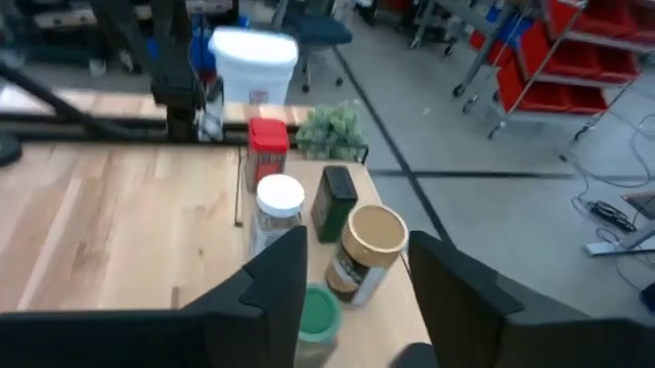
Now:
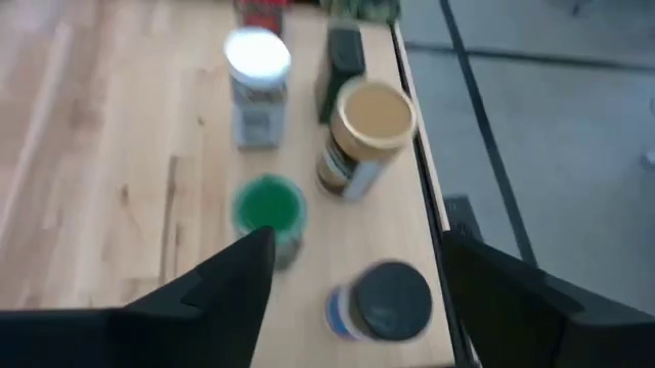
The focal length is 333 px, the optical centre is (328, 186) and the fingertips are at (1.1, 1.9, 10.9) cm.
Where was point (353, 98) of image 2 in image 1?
[358, 218]
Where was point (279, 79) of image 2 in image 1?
[299, 209]
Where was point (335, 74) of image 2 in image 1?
[333, 201]
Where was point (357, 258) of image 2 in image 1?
[373, 358]
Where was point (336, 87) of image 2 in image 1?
[345, 211]
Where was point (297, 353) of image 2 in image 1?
out of view
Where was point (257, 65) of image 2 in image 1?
[281, 200]
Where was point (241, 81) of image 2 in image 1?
[268, 212]
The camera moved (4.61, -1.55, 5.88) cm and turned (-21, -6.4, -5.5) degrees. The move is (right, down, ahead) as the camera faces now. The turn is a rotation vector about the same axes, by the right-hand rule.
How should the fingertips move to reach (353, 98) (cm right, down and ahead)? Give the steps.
Match in image 1: (358, 218)
Lens distortion: small
With the camera's turn undone = (358, 218) rotated by (21, 6.4, 5.5) degrees = (401, 98)
Shift in x = 401 − 353 = 48 px
Pixels from centre = 401 − 328 = 73 px
Depth = (focal length × move right − pixels from centre × move ahead) / shift = (333 × 4.61 − 73 × 5.88) / 48 = (1535.13 − 429.24) / 48 = 1105.89 / 48 = 23.0 cm
Right of the camera = (x − centre x) × depth / focal length = (353 − 328) × 23.0 / 333 = 1.7 cm
Down from the camera = (y − centre y) × depth / focal length = (98 − 186) × 23.0 / 333 = -6.1 cm
Offset = (right, down, depth) − fingertips = (1.7, -6.1, 23.0) − (1.1, 1.9, 10.9) = (0.6, -8.0, 12.1) cm
Between the fingers? no
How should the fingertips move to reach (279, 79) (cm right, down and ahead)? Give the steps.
Match in image 1: (299, 209)
Lens distortion: small
With the camera's turn undone = (299, 209) rotated by (21, 6.4, 5.5) degrees = (340, 83)
Shift in x = 340 − 279 = 61 px
Pixels from centre = 340 − 328 = 12 px
Depth = (focal length × move right − pixels from centre × move ahead) / shift = (333 × 4.61 − 12 × 5.88) / 61 = (1535.13 − 70.56) / 61 = 1464.57 / 61 = 24.0 cm
Right of the camera = (x − centre x) × depth / focal length = (279 − 328) × 24.0 / 333 = -3.5 cm
Down from the camera = (y − centre y) × depth / focal length = (79 − 186) × 24.0 / 333 = -7.7 cm
Offset = (right, down, depth) − fingertips = (-3.5, -7.7, 24.0) − (1.1, 1.9, 10.9) = (-4.6, -9.6, 13.1) cm
Between the fingers? no
